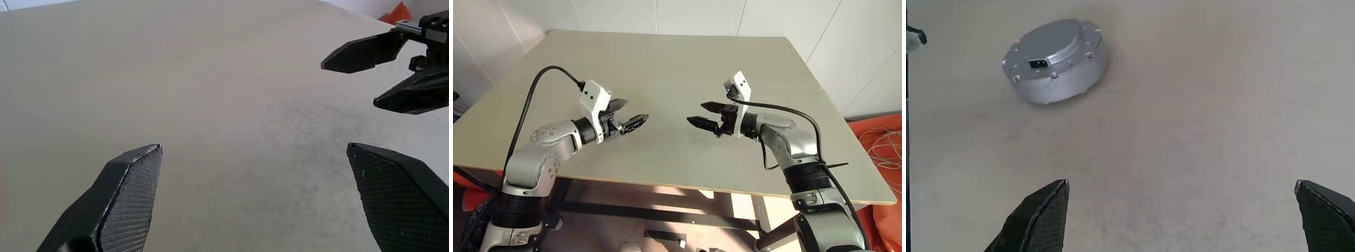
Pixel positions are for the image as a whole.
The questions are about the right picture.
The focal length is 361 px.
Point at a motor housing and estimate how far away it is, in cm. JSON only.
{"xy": [1051, 62], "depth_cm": 29.9}
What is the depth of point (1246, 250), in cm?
19.2
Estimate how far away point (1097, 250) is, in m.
0.209
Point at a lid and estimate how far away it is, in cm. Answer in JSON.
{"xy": [1061, 42], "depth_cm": 30.6}
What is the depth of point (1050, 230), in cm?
8.6
